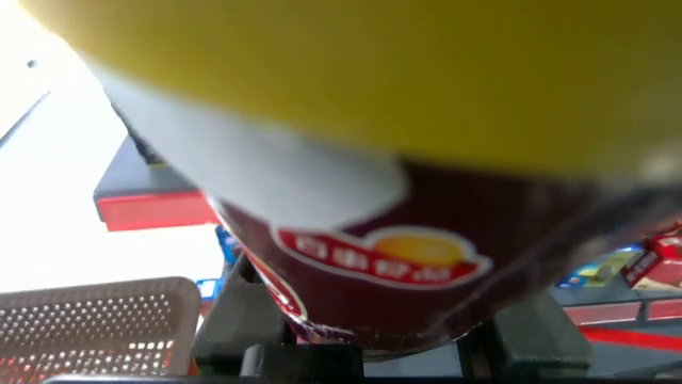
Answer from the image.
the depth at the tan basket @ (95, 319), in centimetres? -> about 36.2 centimetres
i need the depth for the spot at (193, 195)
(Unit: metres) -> about 0.378 metres
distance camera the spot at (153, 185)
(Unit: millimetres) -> about 384 millimetres
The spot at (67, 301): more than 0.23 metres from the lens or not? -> yes
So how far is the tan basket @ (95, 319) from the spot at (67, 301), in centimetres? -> about 3.2 centimetres
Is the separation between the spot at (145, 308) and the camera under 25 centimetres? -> no
